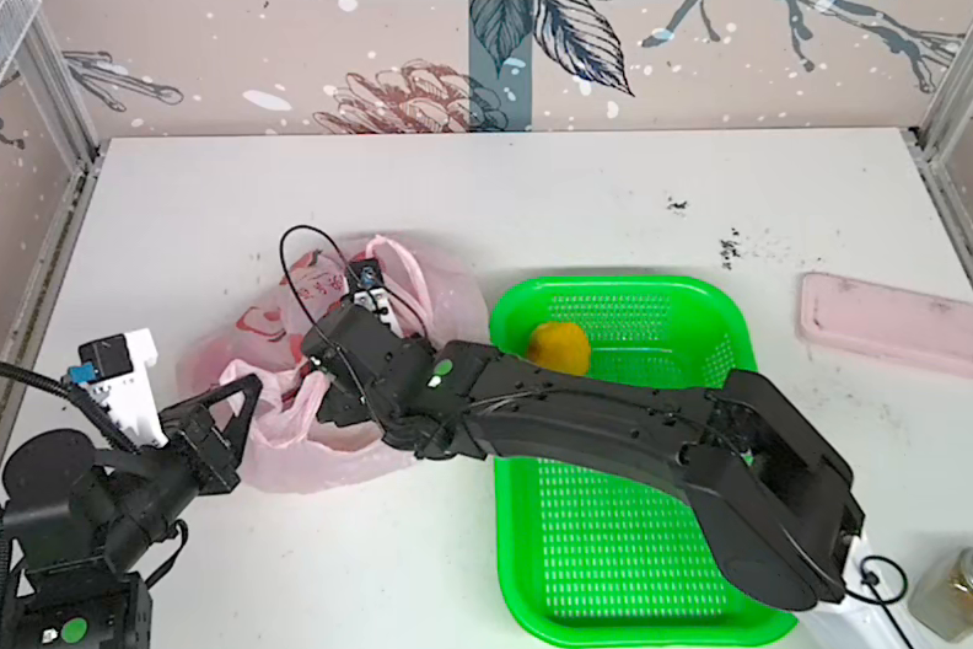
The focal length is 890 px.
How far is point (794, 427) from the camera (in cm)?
56.4
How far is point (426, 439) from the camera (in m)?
0.662
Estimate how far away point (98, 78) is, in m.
1.217
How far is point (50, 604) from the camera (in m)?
0.594
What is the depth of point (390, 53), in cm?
119.3
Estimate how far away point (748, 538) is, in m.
0.527
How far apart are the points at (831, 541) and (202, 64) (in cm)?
95.8
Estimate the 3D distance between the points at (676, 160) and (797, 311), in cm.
28.1
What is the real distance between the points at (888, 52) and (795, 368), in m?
0.473
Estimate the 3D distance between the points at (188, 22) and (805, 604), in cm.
95.2
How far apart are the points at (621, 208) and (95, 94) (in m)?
0.739
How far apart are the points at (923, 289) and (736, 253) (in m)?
0.220
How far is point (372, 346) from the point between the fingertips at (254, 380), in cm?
12.5
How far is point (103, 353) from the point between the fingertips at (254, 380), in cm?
13.6
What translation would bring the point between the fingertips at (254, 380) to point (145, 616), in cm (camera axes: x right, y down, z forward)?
-3.6, 12.9, -16.1
